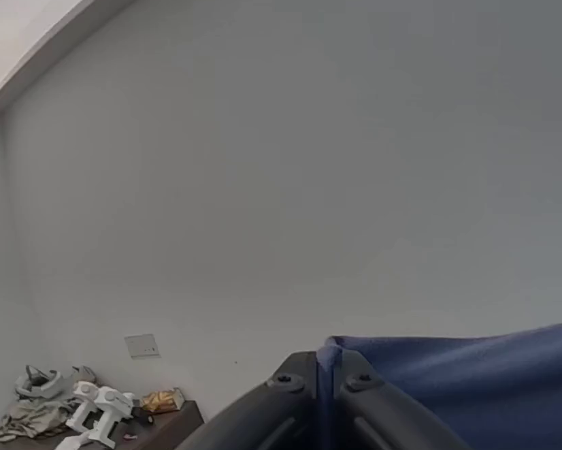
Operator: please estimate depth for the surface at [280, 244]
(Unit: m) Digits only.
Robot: 1.194
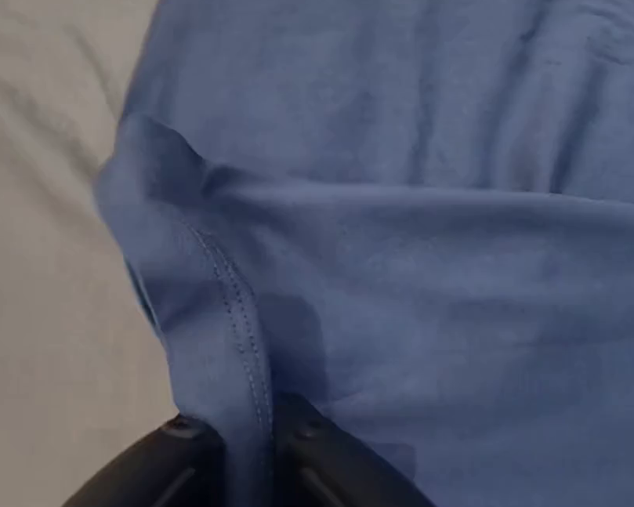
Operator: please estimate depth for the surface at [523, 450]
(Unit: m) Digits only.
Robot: 0.124
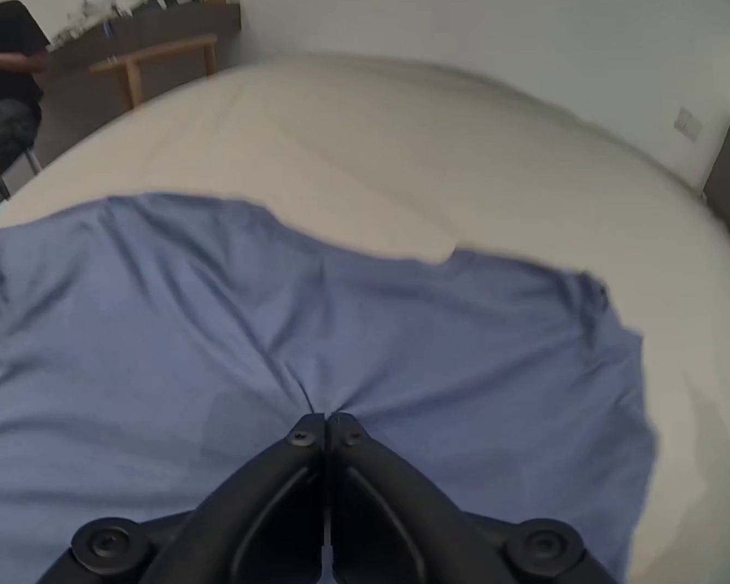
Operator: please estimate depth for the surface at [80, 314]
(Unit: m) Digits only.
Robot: 0.155
